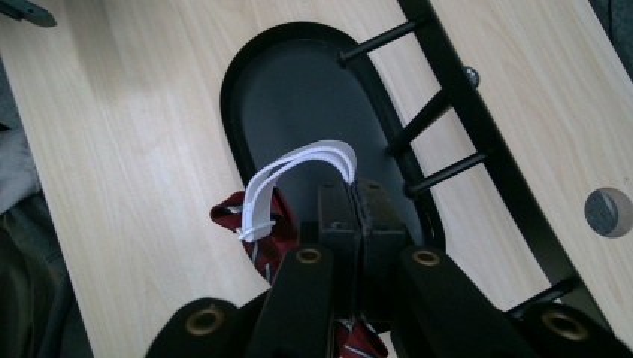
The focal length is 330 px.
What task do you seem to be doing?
Picking up or moving a bow tie
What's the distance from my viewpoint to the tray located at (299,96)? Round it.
Somewhere near 33 centimetres.
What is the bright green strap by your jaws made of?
The strap is white, not green.
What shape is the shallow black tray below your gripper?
It is a long oval with rounded ends.
